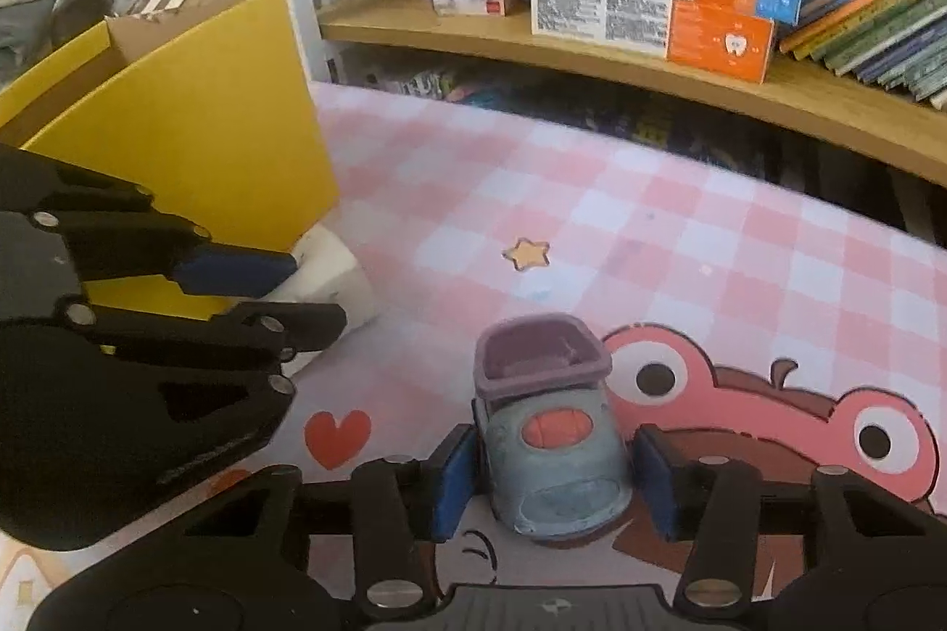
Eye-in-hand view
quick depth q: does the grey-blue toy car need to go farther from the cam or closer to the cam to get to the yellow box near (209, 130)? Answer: farther
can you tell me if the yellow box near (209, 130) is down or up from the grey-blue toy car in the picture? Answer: up
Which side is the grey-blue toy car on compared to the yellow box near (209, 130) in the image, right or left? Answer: right
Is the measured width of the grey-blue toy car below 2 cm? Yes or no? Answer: No
